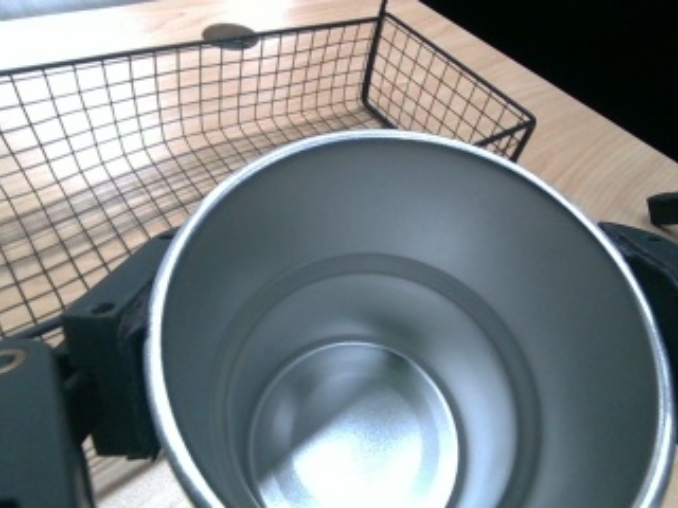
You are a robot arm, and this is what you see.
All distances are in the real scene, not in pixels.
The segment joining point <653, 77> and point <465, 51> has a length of 49 centimeters.
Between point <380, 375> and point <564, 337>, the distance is 5 centimeters.
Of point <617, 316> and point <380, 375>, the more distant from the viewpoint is point <380, 375>.
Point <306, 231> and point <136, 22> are 42 centimeters apart.
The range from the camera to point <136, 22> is 42 centimeters.
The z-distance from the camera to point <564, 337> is 8 centimeters.
